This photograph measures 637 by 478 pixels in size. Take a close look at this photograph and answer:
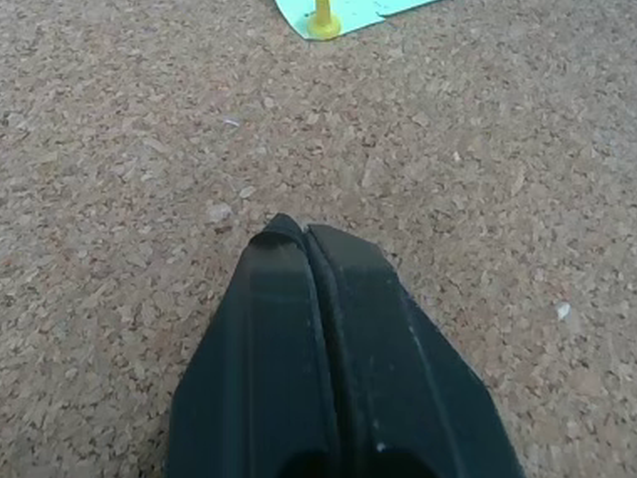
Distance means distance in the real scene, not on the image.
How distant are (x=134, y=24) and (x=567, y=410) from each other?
4.40 inches

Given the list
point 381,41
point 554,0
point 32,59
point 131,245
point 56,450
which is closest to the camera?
point 56,450

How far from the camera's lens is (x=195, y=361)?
8.0 cm

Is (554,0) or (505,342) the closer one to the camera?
(505,342)

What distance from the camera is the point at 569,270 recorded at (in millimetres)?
116

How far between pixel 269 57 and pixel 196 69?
0.016m

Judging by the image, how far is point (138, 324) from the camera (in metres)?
0.097

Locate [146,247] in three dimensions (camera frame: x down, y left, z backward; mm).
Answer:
(1, 28, -105)

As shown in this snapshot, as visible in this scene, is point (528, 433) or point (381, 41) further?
point (381, 41)

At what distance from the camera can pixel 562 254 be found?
118 millimetres

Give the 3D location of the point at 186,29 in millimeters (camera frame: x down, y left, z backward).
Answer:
(-46, 29, -141)

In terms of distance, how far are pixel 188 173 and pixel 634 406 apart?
0.078 m

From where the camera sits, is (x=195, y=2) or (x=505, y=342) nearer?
(x=505, y=342)

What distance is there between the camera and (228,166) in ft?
0.389

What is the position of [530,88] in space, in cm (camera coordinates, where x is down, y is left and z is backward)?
(-3.3, -4.5, -14.5)

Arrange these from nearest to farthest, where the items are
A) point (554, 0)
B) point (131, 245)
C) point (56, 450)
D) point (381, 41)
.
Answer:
point (56, 450), point (131, 245), point (381, 41), point (554, 0)

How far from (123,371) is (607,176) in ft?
0.315

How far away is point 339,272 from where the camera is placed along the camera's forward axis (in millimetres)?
83

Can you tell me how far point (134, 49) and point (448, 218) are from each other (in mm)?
73

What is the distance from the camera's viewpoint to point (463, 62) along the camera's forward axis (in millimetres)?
148

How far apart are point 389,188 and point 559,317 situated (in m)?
0.035

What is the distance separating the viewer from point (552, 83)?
0.148 meters

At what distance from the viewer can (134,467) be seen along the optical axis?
3.34 inches
